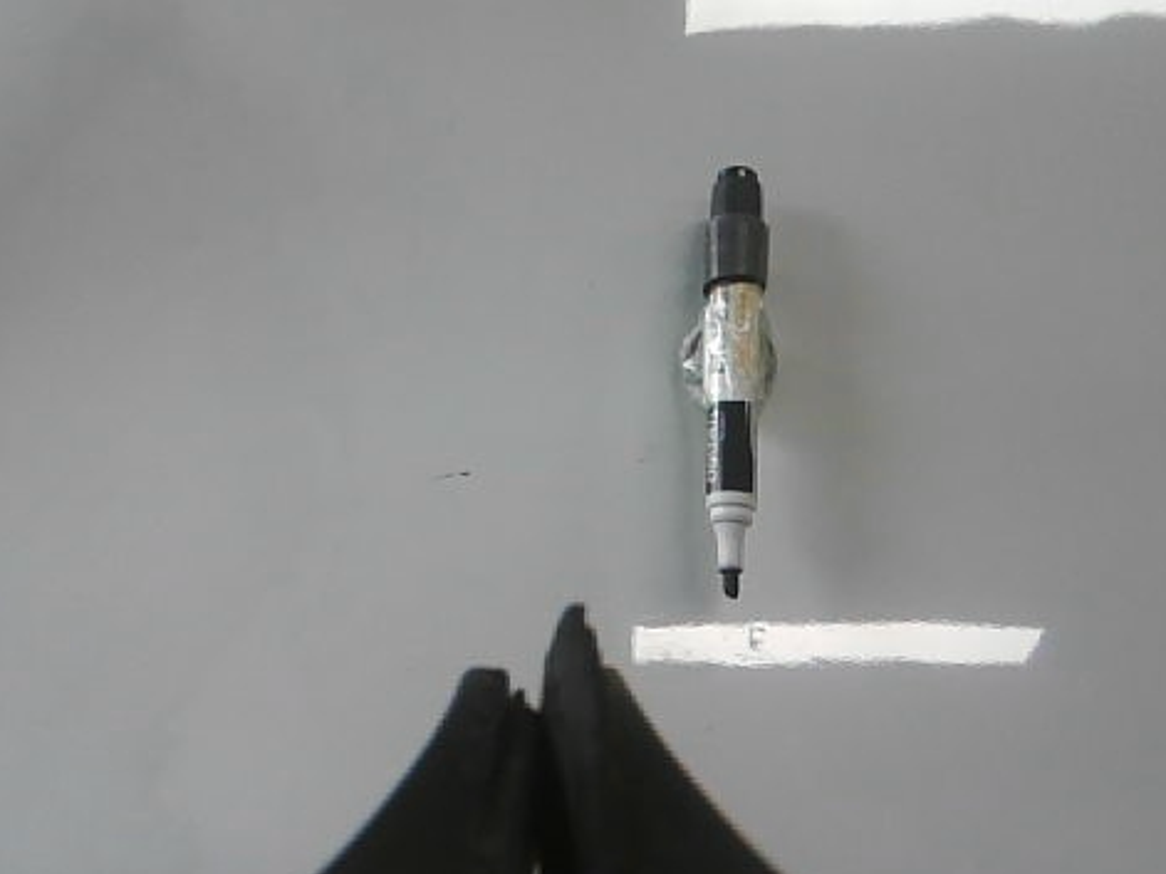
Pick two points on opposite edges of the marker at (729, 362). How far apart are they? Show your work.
True size ≈ 13.6 cm
Endpoints: (729, 169), (729, 595)
Apparent size = 595 - 169 = 426 px
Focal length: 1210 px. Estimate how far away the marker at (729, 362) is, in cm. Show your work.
Depth = focal length × true size / apparent size = 1210 × 13.6 / 426 = 38.6 cm
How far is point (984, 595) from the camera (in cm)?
37.4
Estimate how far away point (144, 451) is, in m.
0.386
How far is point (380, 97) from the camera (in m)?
0.412
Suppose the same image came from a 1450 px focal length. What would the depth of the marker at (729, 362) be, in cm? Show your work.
Depth = focal length × true size / apparent size = 1450 × 13.6 / 426 = 46.3 cm
